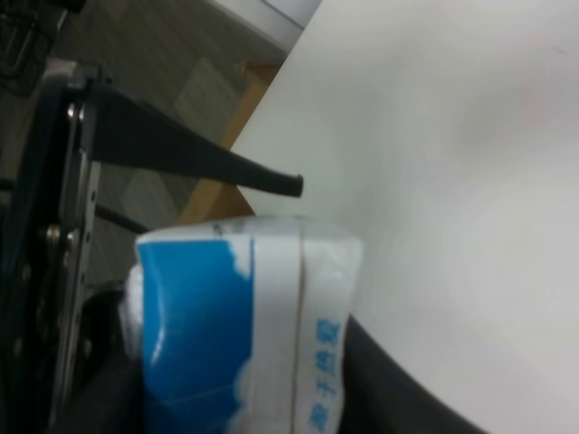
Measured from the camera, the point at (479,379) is 41 cm away.
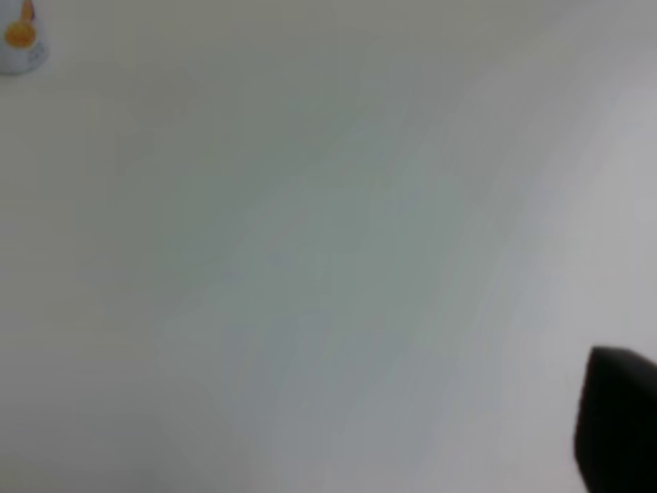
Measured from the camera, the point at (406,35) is 54 cm away.
